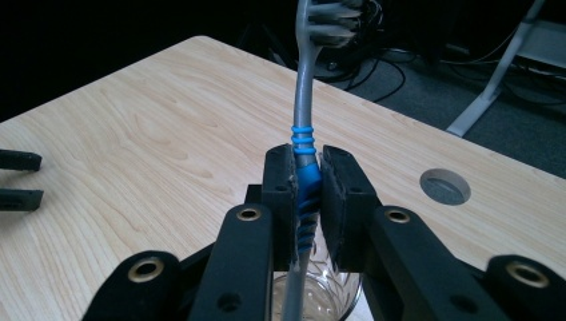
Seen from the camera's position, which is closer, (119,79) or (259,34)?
(119,79)

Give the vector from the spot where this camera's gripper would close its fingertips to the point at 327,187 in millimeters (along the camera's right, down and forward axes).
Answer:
(5, 2, -21)

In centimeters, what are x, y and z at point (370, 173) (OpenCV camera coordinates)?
(9.9, 1.5, 32.6)

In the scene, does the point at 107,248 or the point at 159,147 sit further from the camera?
the point at 159,147

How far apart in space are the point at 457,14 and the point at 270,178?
161.1 centimetres

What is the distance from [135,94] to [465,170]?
48.6 cm

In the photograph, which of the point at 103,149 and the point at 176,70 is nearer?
the point at 103,149

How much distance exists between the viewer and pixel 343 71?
1692 millimetres

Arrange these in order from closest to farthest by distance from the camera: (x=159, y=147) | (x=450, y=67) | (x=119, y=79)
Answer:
1. (x=159, y=147)
2. (x=119, y=79)
3. (x=450, y=67)

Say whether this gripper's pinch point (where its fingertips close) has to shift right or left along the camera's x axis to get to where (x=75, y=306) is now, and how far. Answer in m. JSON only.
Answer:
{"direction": "left", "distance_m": 0.185}

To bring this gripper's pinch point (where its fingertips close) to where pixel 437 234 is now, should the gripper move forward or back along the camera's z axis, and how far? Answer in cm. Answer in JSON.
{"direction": "forward", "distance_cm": 15.7}

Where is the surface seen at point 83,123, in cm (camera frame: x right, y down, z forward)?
(-29.7, -5.4, 42.9)

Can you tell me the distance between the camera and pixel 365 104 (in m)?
0.414

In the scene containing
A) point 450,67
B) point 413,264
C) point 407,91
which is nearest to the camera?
point 413,264

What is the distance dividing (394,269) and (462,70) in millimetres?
1953

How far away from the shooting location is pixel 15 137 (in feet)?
1.368

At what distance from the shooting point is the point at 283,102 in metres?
0.430

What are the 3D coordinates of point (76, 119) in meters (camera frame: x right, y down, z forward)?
(-0.313, -0.062, 0.438)

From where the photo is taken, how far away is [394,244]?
0.062 meters

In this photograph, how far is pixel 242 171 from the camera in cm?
34.0

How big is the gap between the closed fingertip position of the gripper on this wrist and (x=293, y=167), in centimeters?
2.2

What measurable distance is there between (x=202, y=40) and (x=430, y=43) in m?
1.370

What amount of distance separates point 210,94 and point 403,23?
5.176 ft

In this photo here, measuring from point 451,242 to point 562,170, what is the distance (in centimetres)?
126.5

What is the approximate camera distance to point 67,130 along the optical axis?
420 millimetres

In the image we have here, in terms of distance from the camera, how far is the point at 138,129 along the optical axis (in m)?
0.410

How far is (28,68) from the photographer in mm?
736
